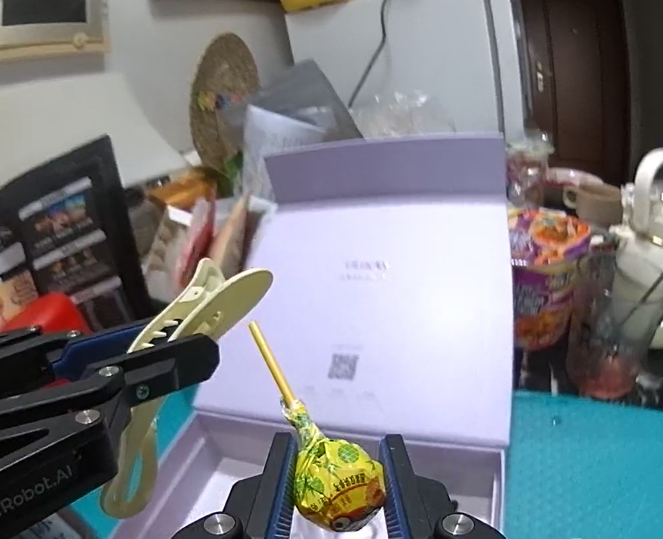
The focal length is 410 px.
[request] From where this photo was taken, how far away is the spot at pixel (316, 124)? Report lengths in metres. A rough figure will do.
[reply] Along the camera's viewing axis, the spot at pixel (316, 124) is 0.48 metres out.
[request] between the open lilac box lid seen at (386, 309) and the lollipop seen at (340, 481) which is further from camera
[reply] Looking at the open lilac box lid seen at (386, 309) and the lollipop seen at (340, 481), the one further back is the open lilac box lid.
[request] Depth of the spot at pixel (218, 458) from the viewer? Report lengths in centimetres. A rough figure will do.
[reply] From where the picture was taken, the spot at pixel (218, 458) is about 29 centimetres away.
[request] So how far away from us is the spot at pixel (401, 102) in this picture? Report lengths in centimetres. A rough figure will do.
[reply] Along the camera's viewing axis, the spot at pixel (401, 102) is 58 centimetres out.
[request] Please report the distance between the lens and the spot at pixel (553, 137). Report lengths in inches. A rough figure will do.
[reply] The distance between the lens and the spot at pixel (553, 137) is 123 inches.
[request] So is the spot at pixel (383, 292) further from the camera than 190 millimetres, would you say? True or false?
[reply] true
